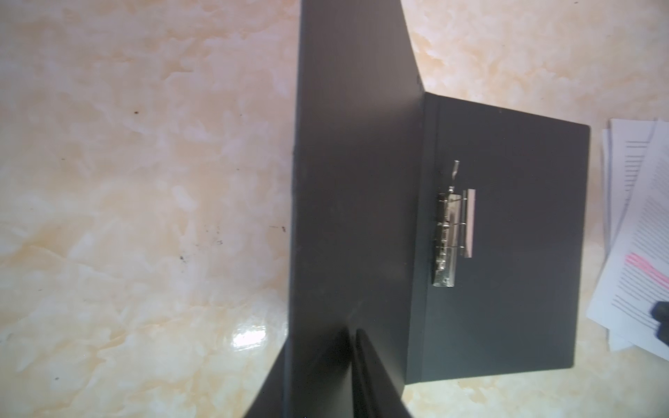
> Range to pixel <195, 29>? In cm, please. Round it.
21 cm
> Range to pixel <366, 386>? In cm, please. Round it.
7 cm
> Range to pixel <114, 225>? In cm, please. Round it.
20 cm
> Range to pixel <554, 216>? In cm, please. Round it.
30 cm
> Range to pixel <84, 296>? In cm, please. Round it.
20 cm
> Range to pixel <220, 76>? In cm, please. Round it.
22 cm
